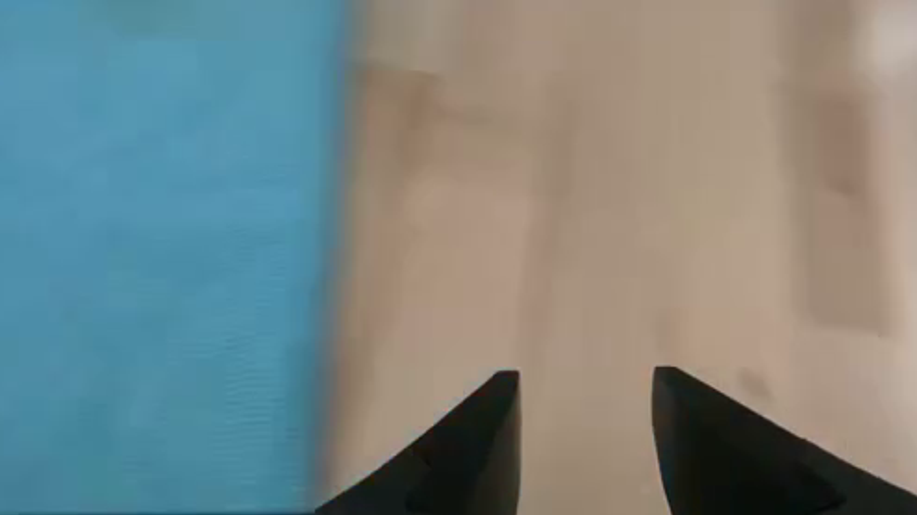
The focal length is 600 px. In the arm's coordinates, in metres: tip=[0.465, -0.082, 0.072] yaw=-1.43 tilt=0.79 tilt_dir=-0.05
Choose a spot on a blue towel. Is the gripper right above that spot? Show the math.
Blue towel: pixel (138, 69)
Spot straight below the gripper: (517, 458)
Error right in the picture ≈ -0.131 m
Error up in the picture ≈ 0.124 m
Picture right, in the arm's axes = (cos(yaw), sin(yaw)) = (cos(-1.43), sin(-1.43)) = (0.140, -0.990)
Picture up, in the arm's axes = (-sin(yaw), cos(yaw)) = (0.990, 0.140)
Move = error right * picture right + error up * picture up = -0.131 * (0.140, -0.990) + 0.124 * (0.990, 0.140) = (0.104, 0.147) m
New position = tip + move = (0.465, -0.082) + (0.104, 0.147) = (0.569, 0.065) m
Distance to move = sqrt(0.104^2 + 0.147^2) = 0.180 m
Lined up (within 0.02 m)? 0.180 >= 0.02, so no
